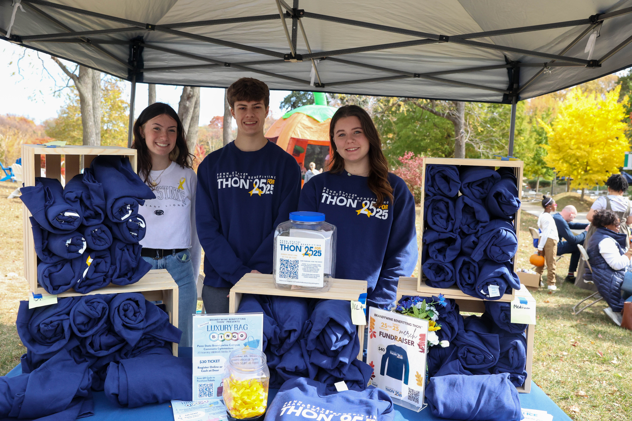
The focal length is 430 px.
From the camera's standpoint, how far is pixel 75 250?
157cm

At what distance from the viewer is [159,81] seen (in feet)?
13.1

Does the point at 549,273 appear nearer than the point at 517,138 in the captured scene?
Yes

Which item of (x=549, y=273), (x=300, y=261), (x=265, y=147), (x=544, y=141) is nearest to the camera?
(x=300, y=261)

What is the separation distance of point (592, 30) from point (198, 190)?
2341mm

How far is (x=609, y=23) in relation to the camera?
230 cm

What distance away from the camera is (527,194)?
27656mm

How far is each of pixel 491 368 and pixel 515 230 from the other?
594mm

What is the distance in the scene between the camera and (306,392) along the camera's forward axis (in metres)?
1.47

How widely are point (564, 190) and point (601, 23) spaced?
105 feet

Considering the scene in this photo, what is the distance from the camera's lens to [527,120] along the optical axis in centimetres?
3062

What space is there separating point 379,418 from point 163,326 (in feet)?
3.03

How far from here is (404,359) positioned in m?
1.63

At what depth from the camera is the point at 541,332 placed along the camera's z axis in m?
4.95

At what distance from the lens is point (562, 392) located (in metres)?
3.72

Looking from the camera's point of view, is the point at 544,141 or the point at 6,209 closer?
the point at 6,209

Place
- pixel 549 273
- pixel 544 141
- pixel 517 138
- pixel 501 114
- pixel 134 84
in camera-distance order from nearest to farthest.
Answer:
pixel 134 84
pixel 549 273
pixel 501 114
pixel 517 138
pixel 544 141

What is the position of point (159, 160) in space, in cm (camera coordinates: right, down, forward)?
(-90, -29, 247)

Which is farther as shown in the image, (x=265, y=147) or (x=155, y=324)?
(x=265, y=147)

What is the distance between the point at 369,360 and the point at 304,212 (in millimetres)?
656

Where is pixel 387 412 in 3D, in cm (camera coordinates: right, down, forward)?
(25, 69, 147)

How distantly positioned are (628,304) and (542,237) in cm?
175

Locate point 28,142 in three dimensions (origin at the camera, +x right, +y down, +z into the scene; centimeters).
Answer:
(-1102, -263, 1642)
